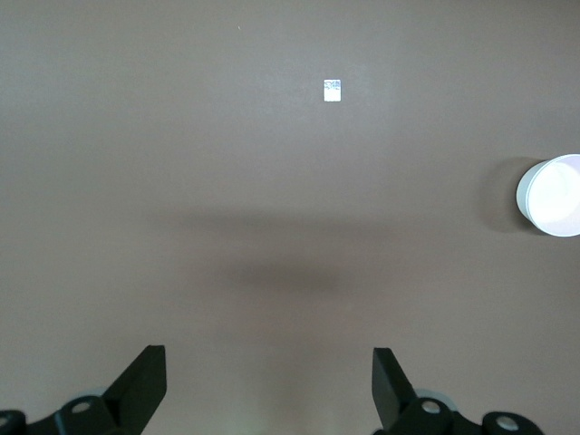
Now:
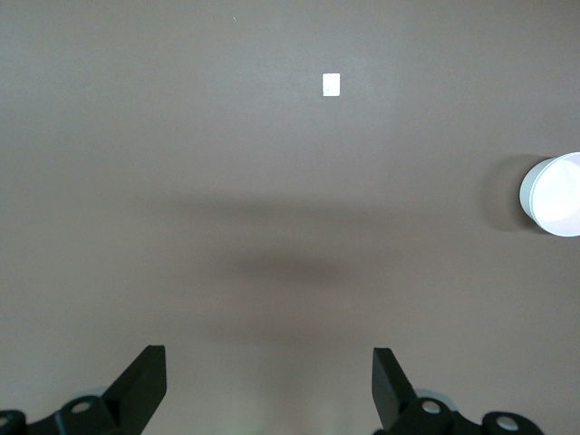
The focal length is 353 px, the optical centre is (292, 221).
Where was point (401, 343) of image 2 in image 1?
[401, 345]
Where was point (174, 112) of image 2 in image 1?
[180, 117]
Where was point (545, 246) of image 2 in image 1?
[542, 248]
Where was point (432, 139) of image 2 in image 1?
[430, 142]
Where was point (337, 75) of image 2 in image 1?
[338, 81]
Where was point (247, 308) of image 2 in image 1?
[250, 309]
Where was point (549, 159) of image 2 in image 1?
[544, 161]
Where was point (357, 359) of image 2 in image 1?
[358, 360]
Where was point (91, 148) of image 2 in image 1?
[99, 151]
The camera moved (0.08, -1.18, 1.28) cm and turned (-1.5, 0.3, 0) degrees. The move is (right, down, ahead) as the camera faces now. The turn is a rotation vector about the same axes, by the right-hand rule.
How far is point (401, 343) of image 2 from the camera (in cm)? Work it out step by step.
In image 1: (401, 345)
Lens distortion: small
Without the rotation = (401, 345) rotated by (1.5, -0.3, 0) degrees = (398, 335)
Shift in y = 335 - 343 = -8 px, too small to triangulate
Estimated depth: about 60.2 cm
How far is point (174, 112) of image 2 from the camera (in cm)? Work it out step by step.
In image 1: (180, 117)
Lens distortion: small
Without the rotation = (180, 117) rotated by (1.5, -0.3, 0) degrees = (177, 107)
Shift in y = 107 - 112 = -5 px, too small to triangulate
Estimated depth: about 50.8 cm
